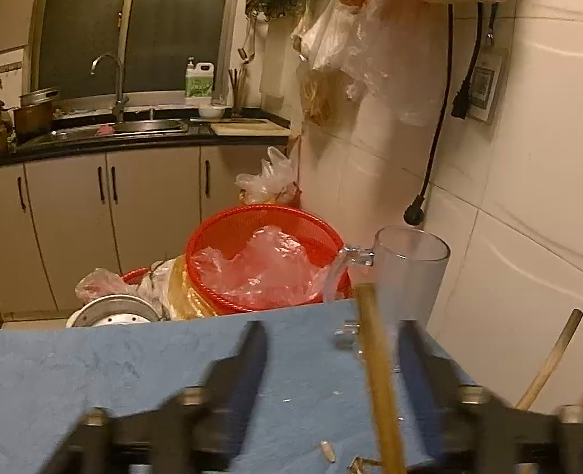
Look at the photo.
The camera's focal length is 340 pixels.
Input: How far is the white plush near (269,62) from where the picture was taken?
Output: not in the image
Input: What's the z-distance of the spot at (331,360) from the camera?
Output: approx. 37.2 centimetres
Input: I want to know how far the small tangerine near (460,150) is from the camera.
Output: small tangerine not found
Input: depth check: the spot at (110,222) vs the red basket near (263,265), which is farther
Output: the spot at (110,222)
